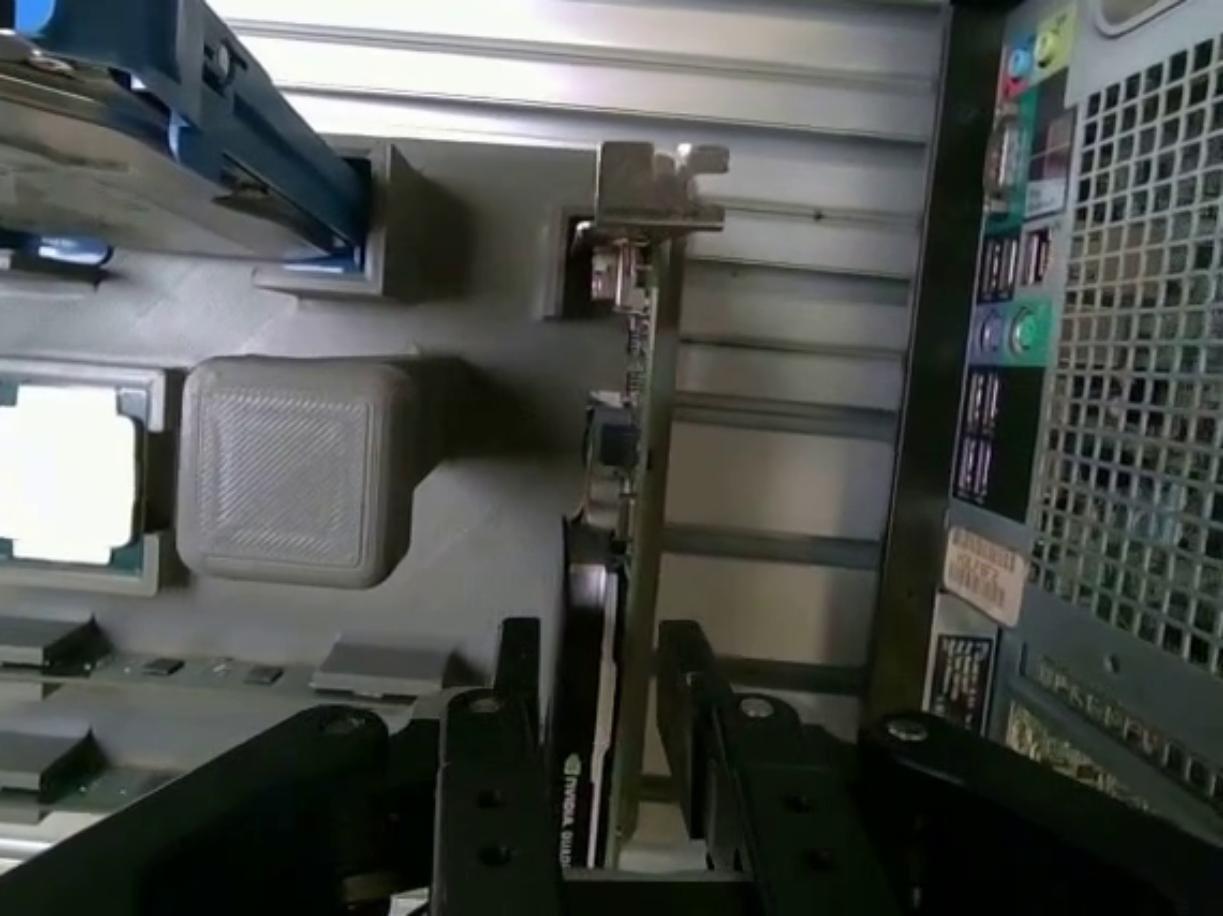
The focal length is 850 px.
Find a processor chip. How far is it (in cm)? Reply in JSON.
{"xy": [63, 479], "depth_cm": 23.5}
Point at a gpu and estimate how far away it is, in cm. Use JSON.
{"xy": [621, 464], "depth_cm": 17.7}
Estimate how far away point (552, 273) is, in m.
0.21
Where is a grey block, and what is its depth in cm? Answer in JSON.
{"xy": [290, 464], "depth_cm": 10.6}
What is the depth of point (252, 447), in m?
0.10
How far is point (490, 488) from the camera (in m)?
0.25
